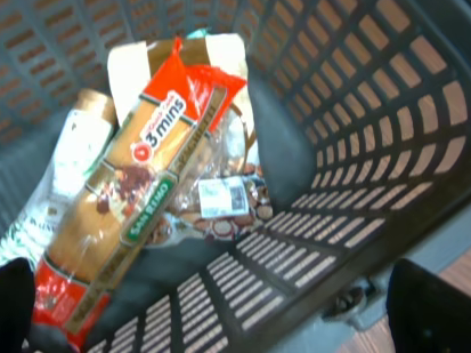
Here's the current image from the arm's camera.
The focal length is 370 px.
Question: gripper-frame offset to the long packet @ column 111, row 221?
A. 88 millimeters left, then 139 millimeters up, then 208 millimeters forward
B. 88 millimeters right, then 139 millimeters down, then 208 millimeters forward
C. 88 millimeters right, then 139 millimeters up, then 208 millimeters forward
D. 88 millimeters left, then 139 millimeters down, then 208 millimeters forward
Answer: D

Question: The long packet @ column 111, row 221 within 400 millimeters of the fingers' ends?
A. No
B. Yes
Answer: B

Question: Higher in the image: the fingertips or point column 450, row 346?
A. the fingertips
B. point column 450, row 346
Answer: A

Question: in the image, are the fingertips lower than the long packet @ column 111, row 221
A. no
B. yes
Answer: B

